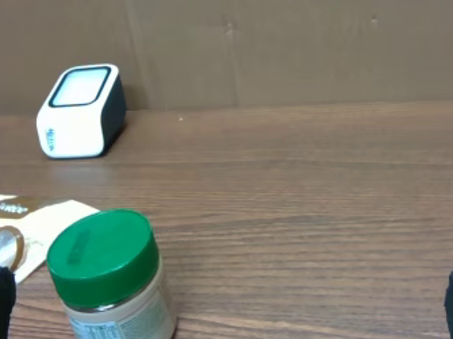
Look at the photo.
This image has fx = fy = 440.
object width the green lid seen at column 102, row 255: 6 cm
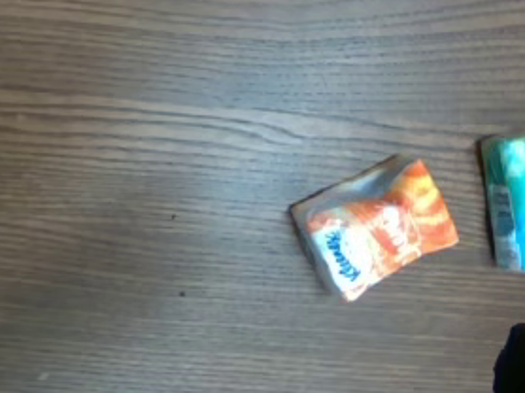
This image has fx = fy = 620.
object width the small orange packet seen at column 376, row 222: 8 cm
